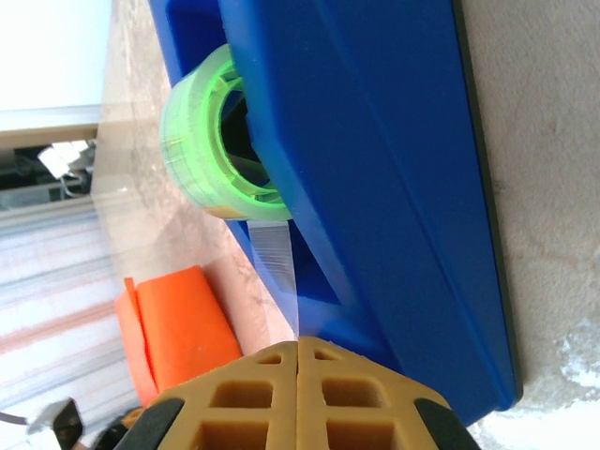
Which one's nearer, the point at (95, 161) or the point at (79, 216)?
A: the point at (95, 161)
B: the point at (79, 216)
A
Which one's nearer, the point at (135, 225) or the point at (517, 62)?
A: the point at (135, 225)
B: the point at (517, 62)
B
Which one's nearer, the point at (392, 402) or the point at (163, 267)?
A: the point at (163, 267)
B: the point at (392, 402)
B
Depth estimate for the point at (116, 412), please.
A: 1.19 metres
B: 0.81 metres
B
